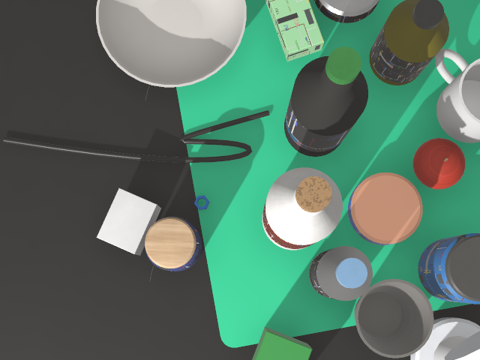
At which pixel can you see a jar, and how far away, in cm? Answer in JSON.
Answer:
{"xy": [172, 244], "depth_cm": 91.2}

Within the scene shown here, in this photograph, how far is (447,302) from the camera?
99.7 cm

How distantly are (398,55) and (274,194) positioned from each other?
0.230 metres

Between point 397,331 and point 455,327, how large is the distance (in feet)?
0.222

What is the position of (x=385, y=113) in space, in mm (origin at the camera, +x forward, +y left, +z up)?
(1025, -179, 82)

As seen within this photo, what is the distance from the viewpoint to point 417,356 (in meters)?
0.959

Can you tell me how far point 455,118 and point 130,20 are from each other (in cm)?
41.1

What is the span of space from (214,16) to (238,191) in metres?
0.220

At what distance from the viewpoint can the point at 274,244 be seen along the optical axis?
1.006 meters

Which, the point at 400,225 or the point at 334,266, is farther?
the point at 400,225

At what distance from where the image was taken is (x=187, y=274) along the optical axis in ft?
3.292

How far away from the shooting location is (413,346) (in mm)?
900

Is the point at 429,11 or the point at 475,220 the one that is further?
the point at 475,220

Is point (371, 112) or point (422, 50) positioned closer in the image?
point (422, 50)

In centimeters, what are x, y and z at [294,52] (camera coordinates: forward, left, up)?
(100.0, -6.5, 15.3)

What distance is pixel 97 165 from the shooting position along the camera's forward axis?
1020 millimetres

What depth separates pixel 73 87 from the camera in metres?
1.031

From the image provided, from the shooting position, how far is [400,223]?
3.195 feet

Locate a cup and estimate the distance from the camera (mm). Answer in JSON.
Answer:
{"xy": [394, 318], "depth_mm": 991}
